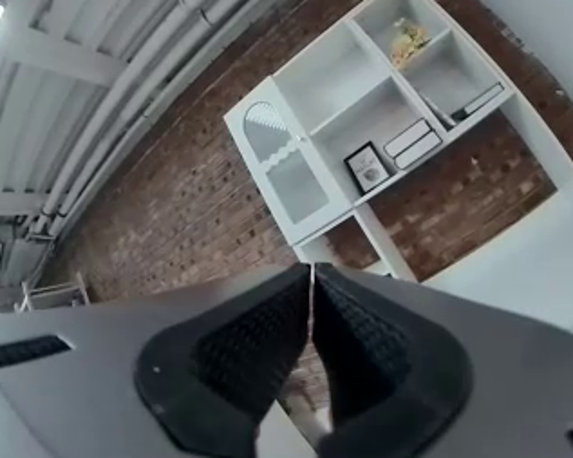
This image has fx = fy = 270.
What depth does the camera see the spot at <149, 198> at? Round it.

about 78 inches

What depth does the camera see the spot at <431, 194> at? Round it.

about 43 inches

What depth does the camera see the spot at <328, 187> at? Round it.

about 39 inches

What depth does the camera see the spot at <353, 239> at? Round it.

about 51 inches

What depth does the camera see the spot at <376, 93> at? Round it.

about 35 inches

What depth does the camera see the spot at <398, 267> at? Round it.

about 40 inches

